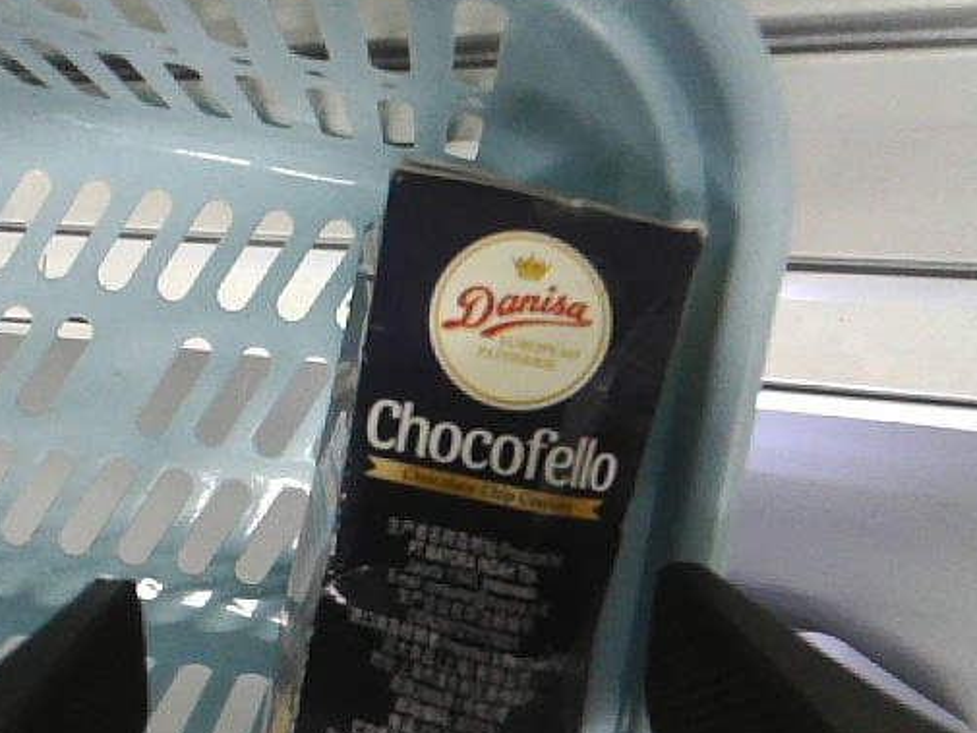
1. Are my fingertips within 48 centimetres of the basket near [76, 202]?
yes
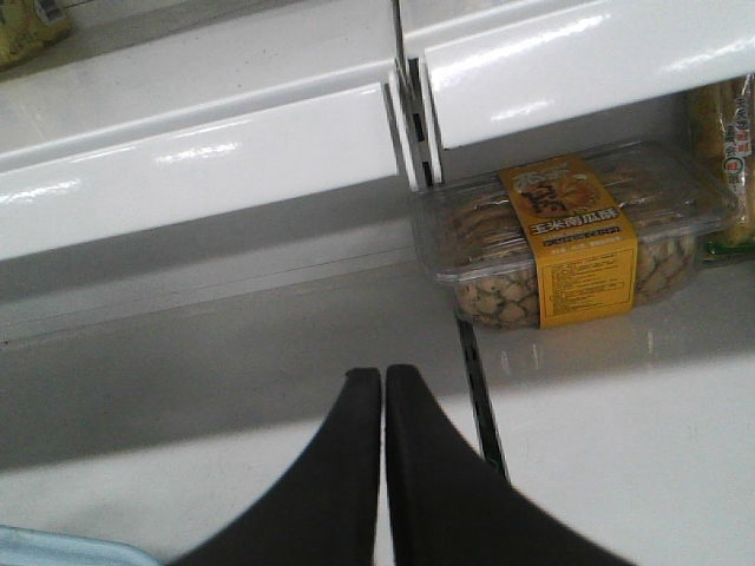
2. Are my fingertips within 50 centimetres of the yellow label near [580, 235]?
yes
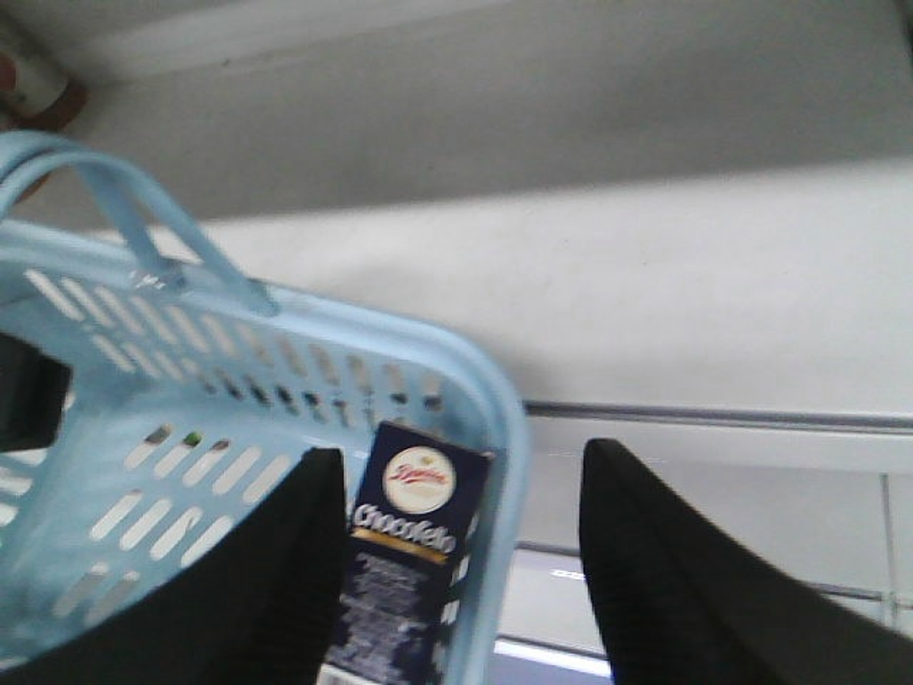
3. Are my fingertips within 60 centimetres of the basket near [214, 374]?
yes
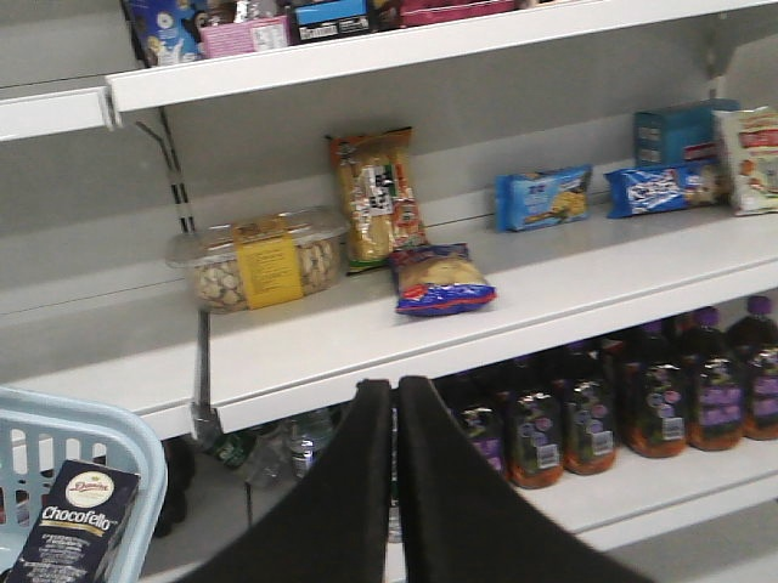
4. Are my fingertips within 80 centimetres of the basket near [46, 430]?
yes
